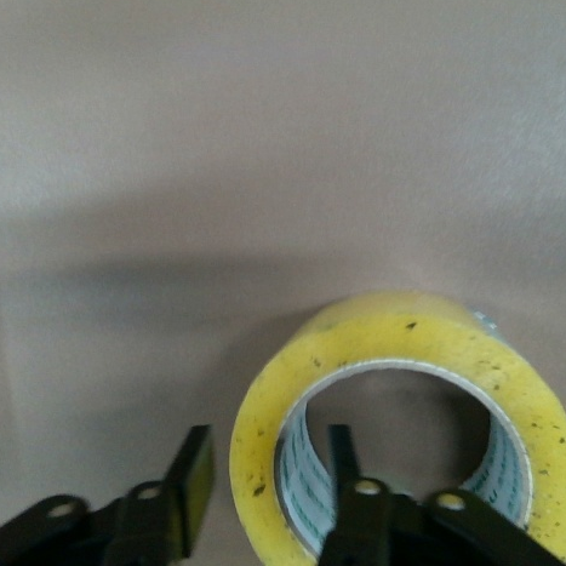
Lateral shift needed to align the end effector with the tape at column 531, row 474 (millimeters)? -> right 80 mm
How far off is the tape at column 531, row 474 from whoever took this picture (millimeters)? -> 141 mm
